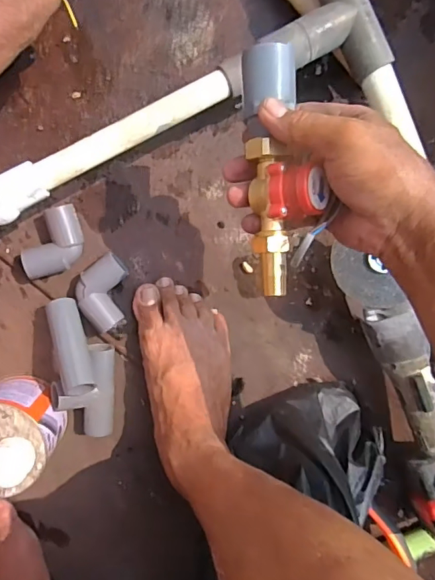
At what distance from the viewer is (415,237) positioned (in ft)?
1.001

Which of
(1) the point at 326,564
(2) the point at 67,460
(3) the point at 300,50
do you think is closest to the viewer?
(1) the point at 326,564

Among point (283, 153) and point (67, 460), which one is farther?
point (67, 460)

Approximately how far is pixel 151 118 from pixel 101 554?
0.514 metres

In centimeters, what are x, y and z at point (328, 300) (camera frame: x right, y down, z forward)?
(13.1, 1.3, 56.8)

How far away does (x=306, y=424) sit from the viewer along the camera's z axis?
51.9cm

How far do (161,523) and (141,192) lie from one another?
400 mm

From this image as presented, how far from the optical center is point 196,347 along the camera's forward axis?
20.74 inches

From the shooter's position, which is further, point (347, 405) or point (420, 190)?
point (347, 405)

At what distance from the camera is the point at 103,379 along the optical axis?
1.754ft

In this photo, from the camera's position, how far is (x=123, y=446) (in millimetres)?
578

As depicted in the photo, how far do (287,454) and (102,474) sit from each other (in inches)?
9.36

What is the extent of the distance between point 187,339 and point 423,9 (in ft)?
1.473

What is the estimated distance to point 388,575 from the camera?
0.839 ft

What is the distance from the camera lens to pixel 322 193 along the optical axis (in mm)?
343

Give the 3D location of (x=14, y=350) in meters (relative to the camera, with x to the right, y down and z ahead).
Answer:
(-0.236, 0.070, 0.553)

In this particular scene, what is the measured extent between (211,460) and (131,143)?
0.984 feet

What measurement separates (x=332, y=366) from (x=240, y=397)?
0.119 m

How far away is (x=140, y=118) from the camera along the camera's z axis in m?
0.441

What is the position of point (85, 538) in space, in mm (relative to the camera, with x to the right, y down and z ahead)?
(-163, 306, 586)

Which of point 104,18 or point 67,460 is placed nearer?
point 104,18

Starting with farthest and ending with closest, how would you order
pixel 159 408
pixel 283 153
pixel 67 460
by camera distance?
pixel 67 460 > pixel 159 408 > pixel 283 153

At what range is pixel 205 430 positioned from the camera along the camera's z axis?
0.493 m
